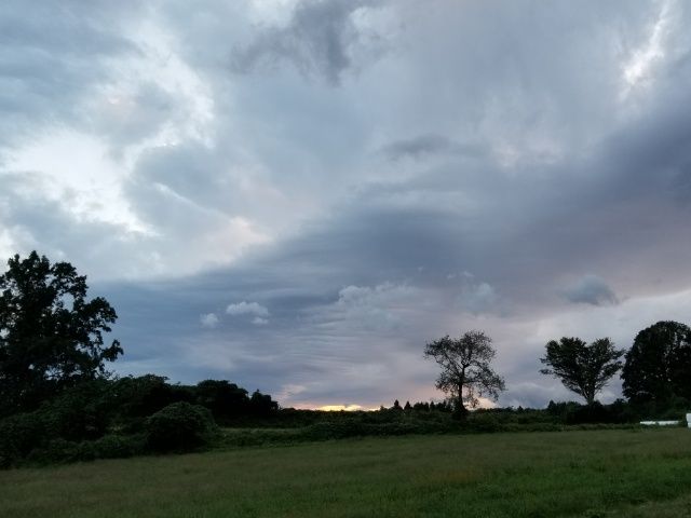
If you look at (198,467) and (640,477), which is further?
(198,467)

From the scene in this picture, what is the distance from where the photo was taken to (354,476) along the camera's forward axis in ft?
73.1

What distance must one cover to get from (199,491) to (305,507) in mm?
6208

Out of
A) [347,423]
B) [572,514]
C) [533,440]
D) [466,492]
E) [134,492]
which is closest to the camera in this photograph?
[572,514]

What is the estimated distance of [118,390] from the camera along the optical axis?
1866 inches

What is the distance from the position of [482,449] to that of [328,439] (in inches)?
649

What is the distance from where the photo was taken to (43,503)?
20812 mm

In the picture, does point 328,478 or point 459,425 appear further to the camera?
point 459,425

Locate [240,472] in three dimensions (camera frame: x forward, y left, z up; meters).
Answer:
(26.44, 4.44, -9.00)

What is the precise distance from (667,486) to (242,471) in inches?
655

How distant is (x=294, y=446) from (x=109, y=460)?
1151 cm

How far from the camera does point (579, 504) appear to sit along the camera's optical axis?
15.0 m

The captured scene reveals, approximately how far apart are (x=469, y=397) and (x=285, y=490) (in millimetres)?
38967

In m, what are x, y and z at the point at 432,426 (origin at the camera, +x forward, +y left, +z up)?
(48.44, -6.72, -12.99)

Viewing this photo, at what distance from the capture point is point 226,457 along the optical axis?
35250 mm

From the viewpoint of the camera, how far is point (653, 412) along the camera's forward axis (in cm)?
6819

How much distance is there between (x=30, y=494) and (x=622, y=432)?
37.2 m

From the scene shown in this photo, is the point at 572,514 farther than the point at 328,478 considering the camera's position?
No

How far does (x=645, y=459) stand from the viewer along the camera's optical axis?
23203mm

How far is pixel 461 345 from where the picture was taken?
5588 cm

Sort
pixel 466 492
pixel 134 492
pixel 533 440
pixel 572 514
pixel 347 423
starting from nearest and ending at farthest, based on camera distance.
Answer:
pixel 572 514
pixel 466 492
pixel 134 492
pixel 533 440
pixel 347 423

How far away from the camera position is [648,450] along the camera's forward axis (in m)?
26.3

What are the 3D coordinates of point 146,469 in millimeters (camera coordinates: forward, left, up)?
(30516, 9707, -10285)
